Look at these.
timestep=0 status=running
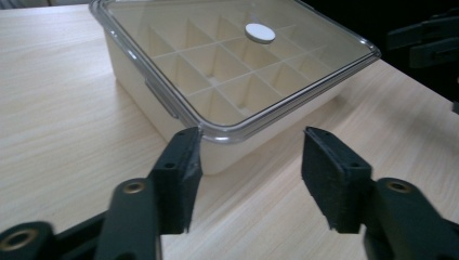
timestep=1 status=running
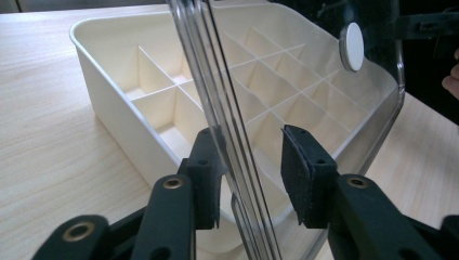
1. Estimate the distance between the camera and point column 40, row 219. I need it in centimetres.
15.3
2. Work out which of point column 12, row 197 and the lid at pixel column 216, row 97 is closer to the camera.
lid at pixel column 216, row 97
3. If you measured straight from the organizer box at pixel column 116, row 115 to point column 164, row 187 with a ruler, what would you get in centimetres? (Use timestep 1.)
12.1
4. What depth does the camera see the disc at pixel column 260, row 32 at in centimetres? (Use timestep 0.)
26.4
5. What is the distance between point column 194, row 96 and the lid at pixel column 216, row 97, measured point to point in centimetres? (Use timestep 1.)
16.1
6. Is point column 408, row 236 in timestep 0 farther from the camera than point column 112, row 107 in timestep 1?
no
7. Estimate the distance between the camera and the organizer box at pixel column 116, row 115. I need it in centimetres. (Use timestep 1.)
16.7
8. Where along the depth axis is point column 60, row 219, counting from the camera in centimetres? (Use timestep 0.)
17.0
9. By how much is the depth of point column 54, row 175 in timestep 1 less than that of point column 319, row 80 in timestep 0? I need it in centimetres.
5.4
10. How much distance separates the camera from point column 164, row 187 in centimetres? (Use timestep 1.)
6.6
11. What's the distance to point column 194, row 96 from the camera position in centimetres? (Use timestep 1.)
23.1
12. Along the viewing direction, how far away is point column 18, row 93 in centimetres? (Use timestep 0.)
23.3
